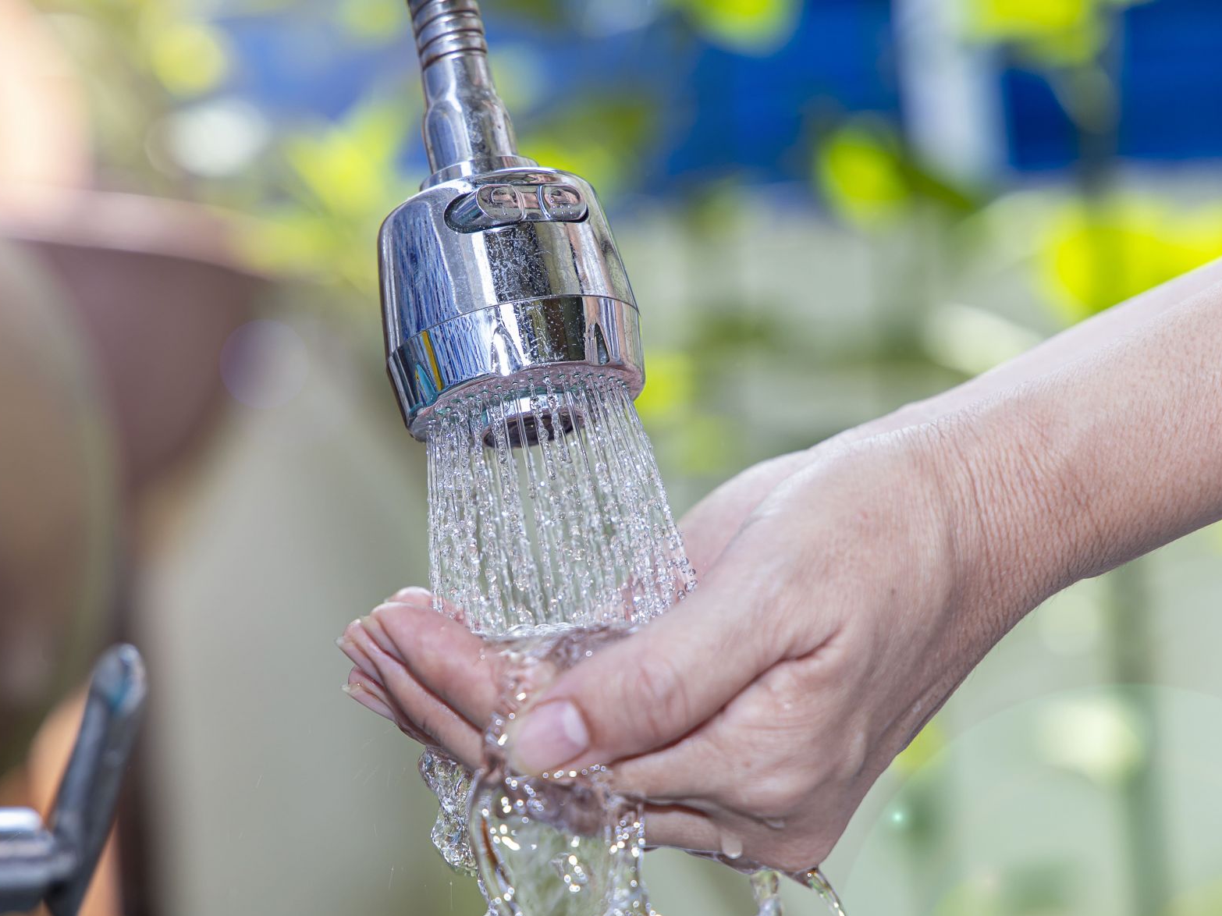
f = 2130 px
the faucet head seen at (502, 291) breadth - 5.4 centimeters
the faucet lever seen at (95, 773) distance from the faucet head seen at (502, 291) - 13.8 centimeters
